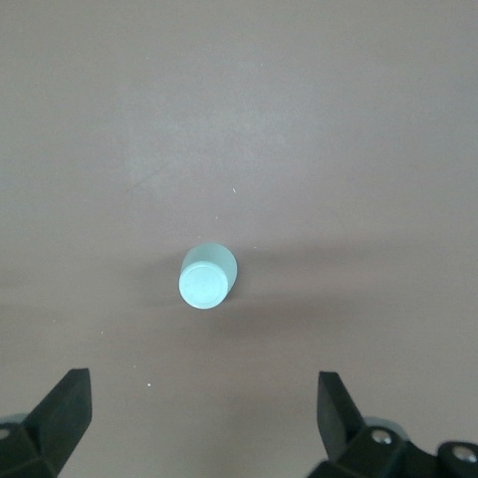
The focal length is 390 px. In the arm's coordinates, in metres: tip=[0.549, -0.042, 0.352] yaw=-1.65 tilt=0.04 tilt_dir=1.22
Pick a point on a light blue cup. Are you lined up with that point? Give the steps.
Light blue cup: pixel (209, 266)
Where the gripper would land: (231, 259)
Gap right in the image ≈ -0.023 m
Gap up in the image ≈ 0.003 m
Image right, in the arm's axes = (cos(yaw), sin(yaw)) = (cos(-1.65), sin(-1.65)) = (-0.079, -0.997)
Image up, in the arm's axes = (-sin(yaw), cos(yaw)) = (0.997, -0.079)
Move = gap right × image right + gap up × image up = -0.023 × (-0.079, -0.997) + 0.003 × (0.997, -0.079) = (0.005, 0.023) m
Target = tip + move = (0.549, -0.042) + (0.005, 0.023) = (0.554, -0.019) m
Distance to move = √(0.005² + 0.023²) = 0.024 m
Lined up (within 0.02 m)? 0.024 ≥ 0.02, so no
